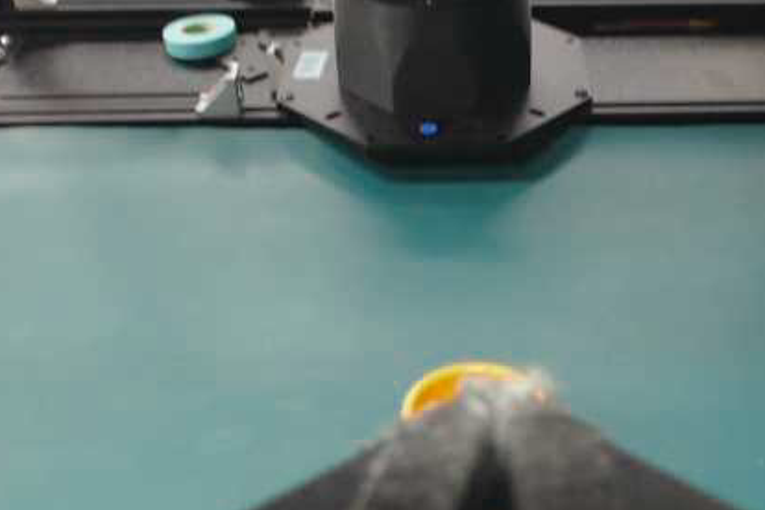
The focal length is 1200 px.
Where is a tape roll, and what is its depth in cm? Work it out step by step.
Location: (193, 37)
Endpoints: (163, 42), (235, 33)
Apparent size = √((235 − 163)² + (42 − 33)²) = 73 px
True size ≈ 5.0 cm
Depth = focal length × true size / apparent size = 1200 × 5.0 / 73 = 82.2 cm
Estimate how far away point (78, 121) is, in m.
0.785
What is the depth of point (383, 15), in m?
0.705
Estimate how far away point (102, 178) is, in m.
0.742
